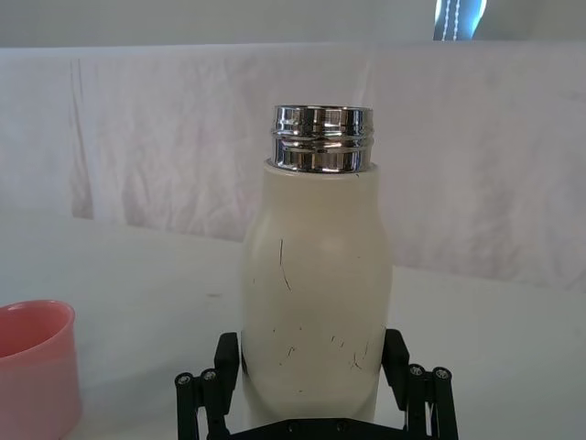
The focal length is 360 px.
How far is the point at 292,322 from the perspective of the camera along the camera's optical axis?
0.141m

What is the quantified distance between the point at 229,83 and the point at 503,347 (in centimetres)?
52.4

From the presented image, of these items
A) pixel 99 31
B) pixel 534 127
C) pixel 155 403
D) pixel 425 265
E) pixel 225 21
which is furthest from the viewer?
pixel 99 31

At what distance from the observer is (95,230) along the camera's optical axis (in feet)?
2.096

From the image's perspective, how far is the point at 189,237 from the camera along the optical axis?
2.013 feet

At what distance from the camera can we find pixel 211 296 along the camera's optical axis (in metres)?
0.437

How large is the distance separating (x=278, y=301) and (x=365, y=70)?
1.530ft

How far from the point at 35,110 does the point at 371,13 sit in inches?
27.42

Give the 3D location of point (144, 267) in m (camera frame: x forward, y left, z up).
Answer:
(0.507, 0.214, -0.059)

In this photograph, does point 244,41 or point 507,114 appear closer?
point 507,114

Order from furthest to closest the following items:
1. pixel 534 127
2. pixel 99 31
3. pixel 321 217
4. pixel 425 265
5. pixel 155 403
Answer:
pixel 99 31
pixel 425 265
pixel 534 127
pixel 155 403
pixel 321 217

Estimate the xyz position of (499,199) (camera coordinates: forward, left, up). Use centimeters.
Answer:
(51.9, -29.4, 3.8)

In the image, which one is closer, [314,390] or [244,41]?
[314,390]

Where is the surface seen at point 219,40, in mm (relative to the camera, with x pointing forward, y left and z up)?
(819, 175, 423)

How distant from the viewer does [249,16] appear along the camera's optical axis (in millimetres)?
780

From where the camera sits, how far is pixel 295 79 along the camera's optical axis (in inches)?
21.65

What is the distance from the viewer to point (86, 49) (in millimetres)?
649

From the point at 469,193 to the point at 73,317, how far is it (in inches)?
19.97

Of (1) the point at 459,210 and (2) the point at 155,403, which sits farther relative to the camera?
(1) the point at 459,210

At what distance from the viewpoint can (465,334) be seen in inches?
14.81

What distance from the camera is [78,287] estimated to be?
45.1 cm

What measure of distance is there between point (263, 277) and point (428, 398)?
0.084 m

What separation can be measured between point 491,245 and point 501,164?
0.397 feet
